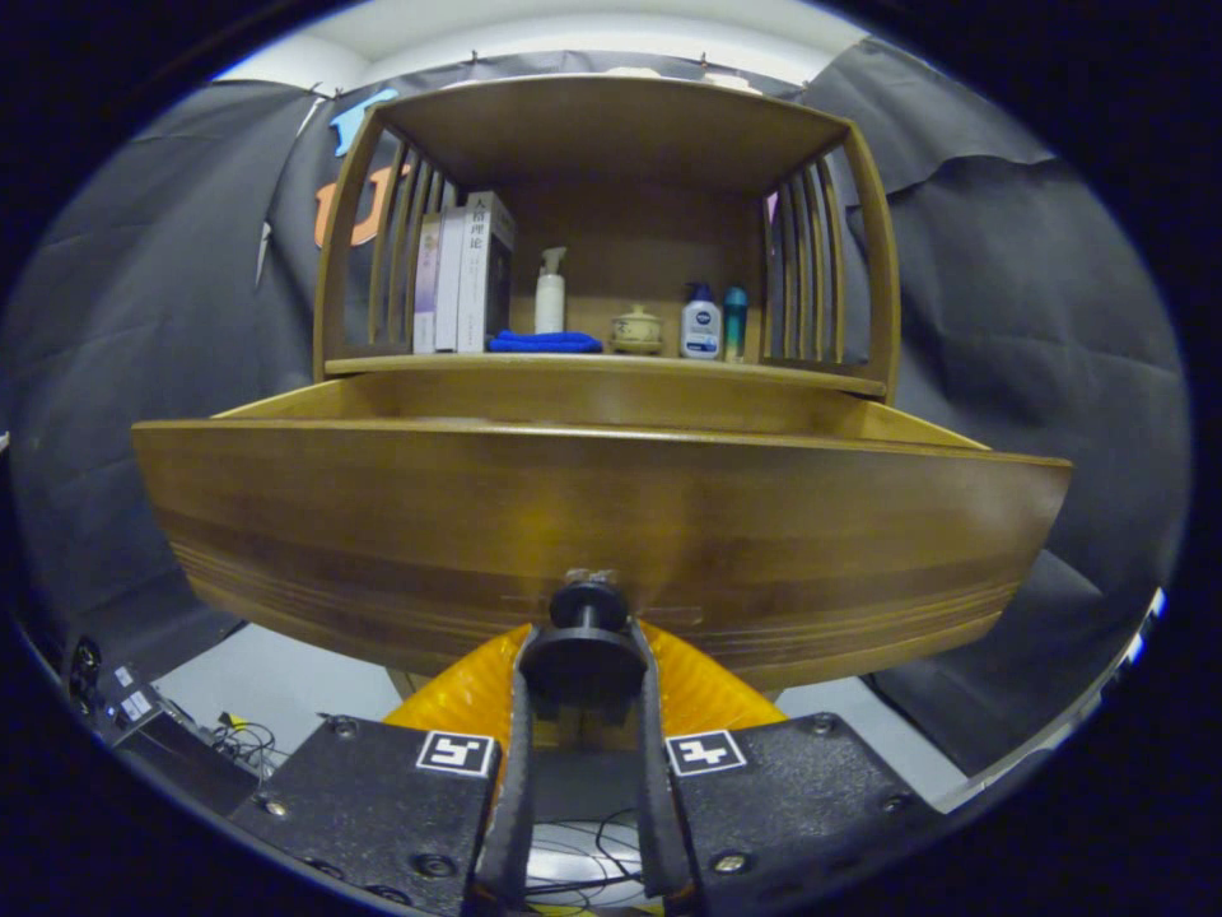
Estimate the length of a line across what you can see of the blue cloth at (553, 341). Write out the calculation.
Physical span ≈ 15.0 cm
Endpoints: (489, 341), (600, 341)
Span in the image = 600 − 489 = 111 px
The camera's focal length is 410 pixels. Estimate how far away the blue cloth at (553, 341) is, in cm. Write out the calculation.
Distance = focal length × physical span ÷ span in the image = 410 × 15.0 ÷ 111 = 55.4 cm
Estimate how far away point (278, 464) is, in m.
0.137
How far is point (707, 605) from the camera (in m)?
0.151
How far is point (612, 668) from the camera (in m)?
0.104
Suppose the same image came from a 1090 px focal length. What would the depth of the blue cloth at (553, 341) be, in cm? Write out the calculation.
Distance = focal length × physical span ÷ span in the image = 1090 × 15.0 ÷ 111 = 147.3 cm
